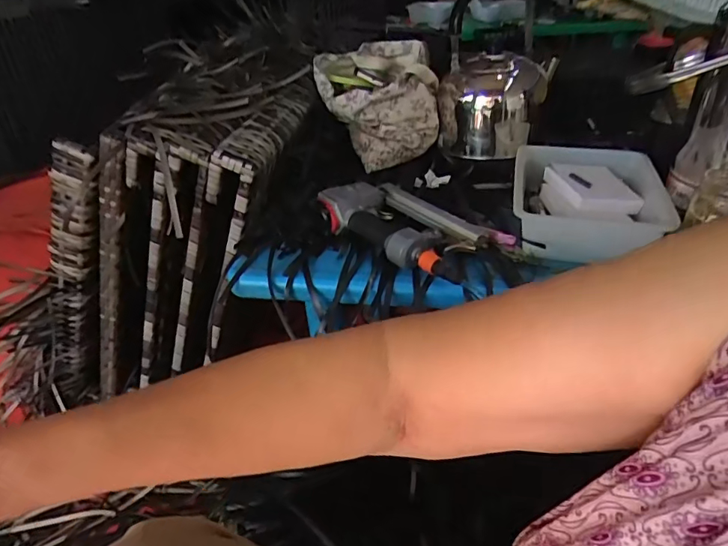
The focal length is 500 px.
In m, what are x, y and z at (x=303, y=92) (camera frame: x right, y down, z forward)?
(-0.111, -0.331, 0.921)

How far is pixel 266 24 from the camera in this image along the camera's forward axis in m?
1.163

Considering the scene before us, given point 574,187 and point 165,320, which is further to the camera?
point 165,320

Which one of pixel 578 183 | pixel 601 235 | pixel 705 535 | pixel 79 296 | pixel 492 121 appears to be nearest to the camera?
pixel 705 535

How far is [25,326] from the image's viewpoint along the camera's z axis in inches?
36.99

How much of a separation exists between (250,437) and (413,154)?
2.468ft

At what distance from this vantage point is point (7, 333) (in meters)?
0.956

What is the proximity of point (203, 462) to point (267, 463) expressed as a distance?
0.038 meters

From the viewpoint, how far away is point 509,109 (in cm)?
91.0

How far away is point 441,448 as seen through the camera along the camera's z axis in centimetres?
32.3

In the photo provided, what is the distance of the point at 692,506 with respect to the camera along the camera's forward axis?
17.8 centimetres

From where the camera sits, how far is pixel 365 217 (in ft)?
2.507

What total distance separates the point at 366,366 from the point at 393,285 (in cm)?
39.2

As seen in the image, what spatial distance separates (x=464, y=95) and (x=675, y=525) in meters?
0.817

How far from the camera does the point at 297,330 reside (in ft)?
2.908

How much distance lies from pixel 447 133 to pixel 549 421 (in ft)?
2.526

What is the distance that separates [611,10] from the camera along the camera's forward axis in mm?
2190

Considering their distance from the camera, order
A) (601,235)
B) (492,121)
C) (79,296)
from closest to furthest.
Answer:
(601,235) → (79,296) → (492,121)

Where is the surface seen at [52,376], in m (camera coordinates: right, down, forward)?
(-0.646, 0.215, 1.037)

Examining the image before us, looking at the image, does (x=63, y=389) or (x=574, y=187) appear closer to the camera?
(x=574, y=187)

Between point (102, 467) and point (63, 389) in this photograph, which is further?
point (63, 389)

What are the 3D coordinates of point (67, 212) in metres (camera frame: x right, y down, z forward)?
(-0.496, -0.101, 0.836)

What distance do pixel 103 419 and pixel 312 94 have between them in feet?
2.603
